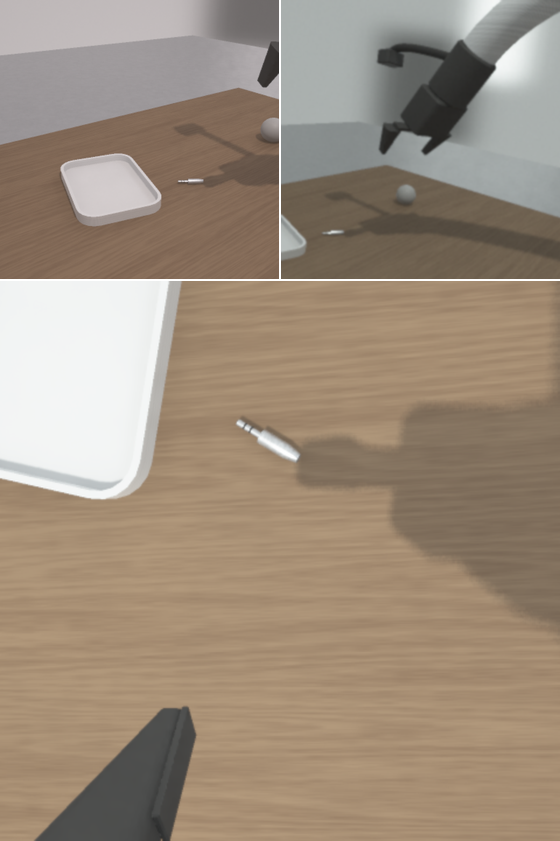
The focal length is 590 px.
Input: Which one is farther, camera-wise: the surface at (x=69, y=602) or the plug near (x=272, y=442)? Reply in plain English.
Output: The surface at (x=69, y=602), it's more distant.
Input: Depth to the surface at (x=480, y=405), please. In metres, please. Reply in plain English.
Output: Roughly 0.268 m.
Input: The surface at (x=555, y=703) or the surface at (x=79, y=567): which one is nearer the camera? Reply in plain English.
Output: the surface at (x=555, y=703)
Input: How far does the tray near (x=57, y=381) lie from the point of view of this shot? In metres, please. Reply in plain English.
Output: 0.312 m from the camera.
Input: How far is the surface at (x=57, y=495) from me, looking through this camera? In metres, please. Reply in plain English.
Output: The depth is 0.323 m.
